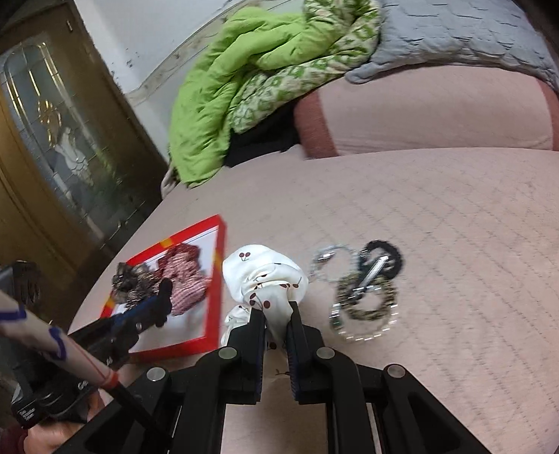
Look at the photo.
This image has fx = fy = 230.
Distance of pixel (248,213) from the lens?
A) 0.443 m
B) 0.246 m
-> A
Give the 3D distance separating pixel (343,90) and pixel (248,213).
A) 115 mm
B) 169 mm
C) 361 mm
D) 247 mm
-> C
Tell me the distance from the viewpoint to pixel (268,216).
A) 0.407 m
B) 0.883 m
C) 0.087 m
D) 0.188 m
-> A
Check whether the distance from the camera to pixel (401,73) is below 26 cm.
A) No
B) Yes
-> A
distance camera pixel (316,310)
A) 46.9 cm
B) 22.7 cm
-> B
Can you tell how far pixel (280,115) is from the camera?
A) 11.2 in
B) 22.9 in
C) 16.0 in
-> B
